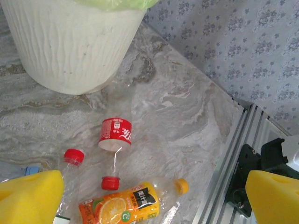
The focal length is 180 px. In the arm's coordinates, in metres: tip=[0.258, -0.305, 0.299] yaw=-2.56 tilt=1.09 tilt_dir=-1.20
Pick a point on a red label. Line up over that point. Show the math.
Red label: pixel (115, 133)
Where the gripper would land: (95, 216)
Offset right in the image ≈ 0.012 m
Offset up in the image ≈ 0.135 m
Image right, in the arm's axes = (cos(yaw), sin(yaw)) = (cos(-2.56), sin(-2.56)) = (-0.836, -0.549)
Image up, in the arm's axes = (-sin(yaw), cos(yaw)) = (0.549, -0.836)
Move = offset right × image right + offset up × image up = 0.012 × (-0.836, -0.549) + 0.135 × (0.549, -0.836) = (0.064, -0.119) m
New position = tip + move = (0.258, -0.305) + (0.064, -0.119) = (0.322, -0.424) m
Distance to move = √(0.064² + (-0.119)²) = 0.135 m
Lined up before the move (within 0.02 m)? 0.135 ≥ 0.02, so no
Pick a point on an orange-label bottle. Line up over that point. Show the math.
Orange-label bottle: pixel (126, 205)
Where the gripper would land: (95, 216)
Offset right in the image ≈ 0.045 m
Offset up in the image ≈ 0.018 m
Image right, in the arm's axes = (cos(yaw), sin(yaw)) = (cos(-2.56), sin(-2.56)) = (-0.836, -0.549)
Image up, in the arm's axes = (-sin(yaw), cos(yaw)) = (0.549, -0.836)
Move = offset right × image right + offset up × image up = 0.045 × (-0.836, -0.549) + 0.018 × (0.549, -0.836) = (-0.028, -0.040) m
New position = tip + move = (0.258, -0.305) + (-0.028, -0.040) = (0.230, -0.345) m
Distance to move = √((-0.028)² + (-0.040)²) = 0.049 m
Lined up before the move (within 0.02 m)? 0.049 ≥ 0.02, so no
